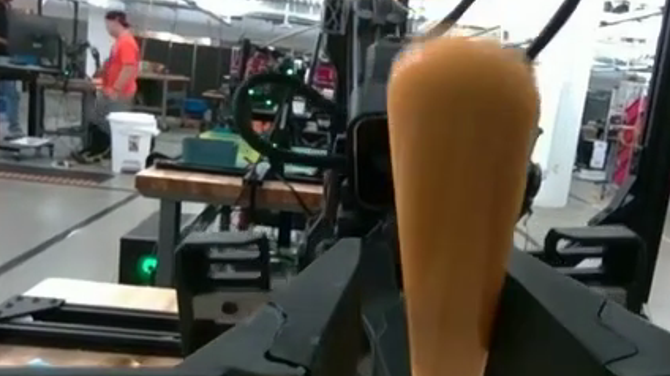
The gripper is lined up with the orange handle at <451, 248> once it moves 0.001m right and 0.018m up.
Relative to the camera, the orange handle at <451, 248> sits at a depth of 0.078m.
